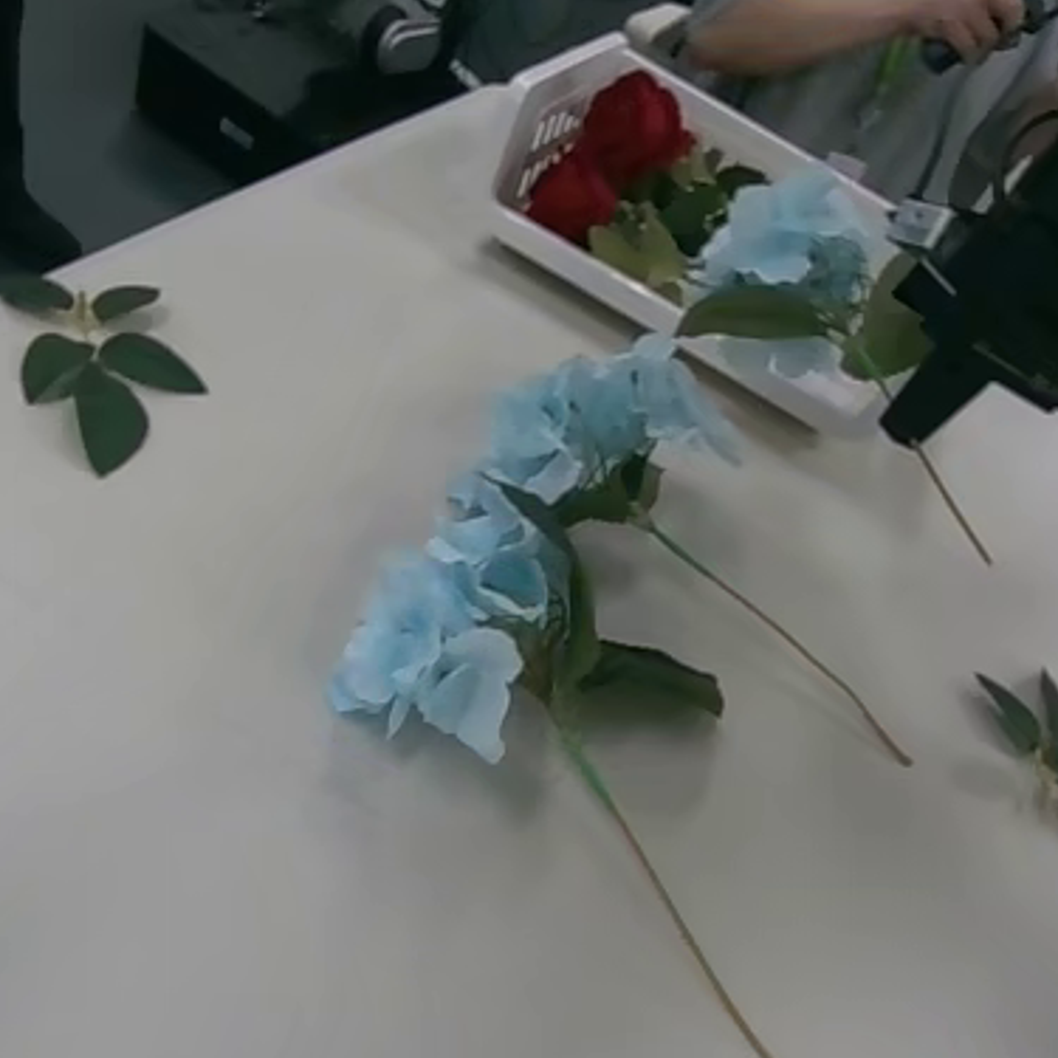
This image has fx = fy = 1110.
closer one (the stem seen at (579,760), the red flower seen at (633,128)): The stem.
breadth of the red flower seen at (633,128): 9 centimeters.
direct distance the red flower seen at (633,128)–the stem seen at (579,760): 58 centimeters.
